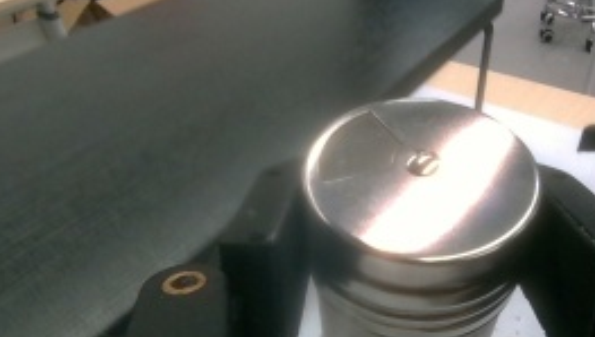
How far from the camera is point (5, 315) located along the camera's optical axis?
0.150m

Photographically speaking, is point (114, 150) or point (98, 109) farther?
point (98, 109)

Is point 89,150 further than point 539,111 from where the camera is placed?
No

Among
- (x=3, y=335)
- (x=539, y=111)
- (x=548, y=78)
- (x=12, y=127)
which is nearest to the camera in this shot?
(x=3, y=335)

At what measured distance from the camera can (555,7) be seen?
7.249 feet

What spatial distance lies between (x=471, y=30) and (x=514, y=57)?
1.991 metres

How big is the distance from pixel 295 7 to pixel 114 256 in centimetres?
21.0

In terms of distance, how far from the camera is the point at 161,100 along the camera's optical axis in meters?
0.239

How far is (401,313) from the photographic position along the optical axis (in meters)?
0.070

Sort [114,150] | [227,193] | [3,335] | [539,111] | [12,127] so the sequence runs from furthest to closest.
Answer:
[539,111], [12,127], [114,150], [227,193], [3,335]

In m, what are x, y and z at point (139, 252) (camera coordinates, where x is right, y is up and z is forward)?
(-0.049, -0.027, 0.163)

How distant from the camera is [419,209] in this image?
67mm

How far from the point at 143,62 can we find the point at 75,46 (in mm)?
53

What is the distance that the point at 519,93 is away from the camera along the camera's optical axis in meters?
0.634

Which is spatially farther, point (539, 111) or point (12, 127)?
point (539, 111)

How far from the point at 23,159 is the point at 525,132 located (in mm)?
499

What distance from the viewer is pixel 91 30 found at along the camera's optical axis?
0.315m

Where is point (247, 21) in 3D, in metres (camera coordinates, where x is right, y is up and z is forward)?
(-0.029, 0.089, 0.306)

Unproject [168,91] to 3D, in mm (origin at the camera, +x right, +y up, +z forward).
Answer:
(-60, 36, 245)

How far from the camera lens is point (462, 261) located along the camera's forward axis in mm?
61

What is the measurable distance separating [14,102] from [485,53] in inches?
11.12

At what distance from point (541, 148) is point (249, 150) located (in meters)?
0.429

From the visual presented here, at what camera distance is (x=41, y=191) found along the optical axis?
0.194m
